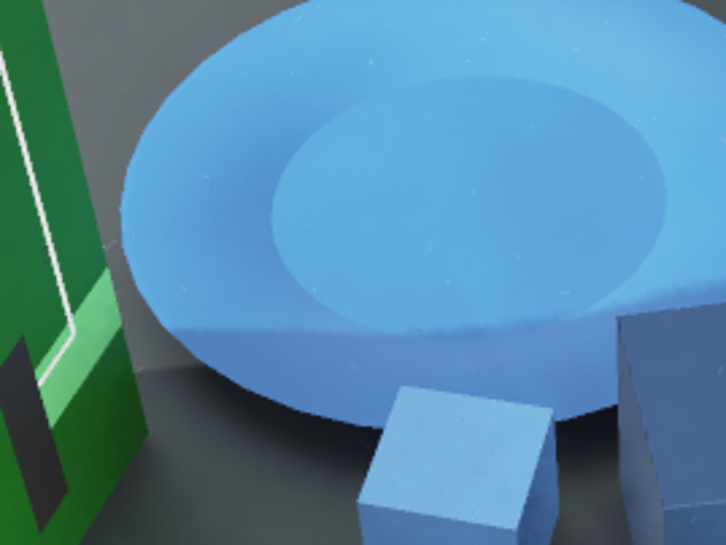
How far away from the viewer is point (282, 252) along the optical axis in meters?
0.64

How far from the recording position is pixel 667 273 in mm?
611

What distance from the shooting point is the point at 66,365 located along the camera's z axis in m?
0.54

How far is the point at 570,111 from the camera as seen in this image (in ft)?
2.21
